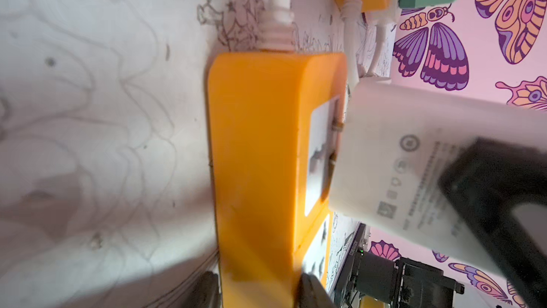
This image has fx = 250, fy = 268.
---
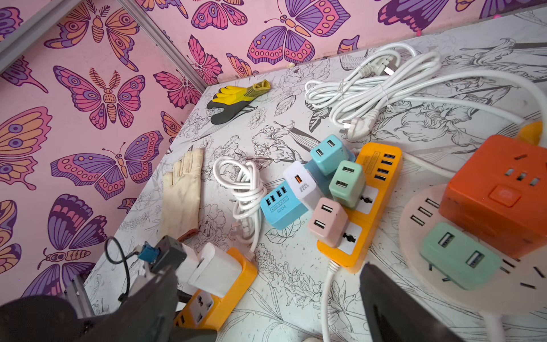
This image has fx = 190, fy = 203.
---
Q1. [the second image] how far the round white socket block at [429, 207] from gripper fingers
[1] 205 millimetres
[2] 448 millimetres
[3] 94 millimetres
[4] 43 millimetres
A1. 1

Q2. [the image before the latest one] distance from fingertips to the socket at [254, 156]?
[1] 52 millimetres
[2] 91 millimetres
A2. 1

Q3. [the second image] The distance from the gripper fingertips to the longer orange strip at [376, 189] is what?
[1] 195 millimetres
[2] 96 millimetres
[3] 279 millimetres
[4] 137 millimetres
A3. 1

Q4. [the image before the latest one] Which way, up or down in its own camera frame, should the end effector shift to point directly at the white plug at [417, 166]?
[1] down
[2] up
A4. 2

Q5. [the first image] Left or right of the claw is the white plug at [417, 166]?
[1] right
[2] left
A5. 1

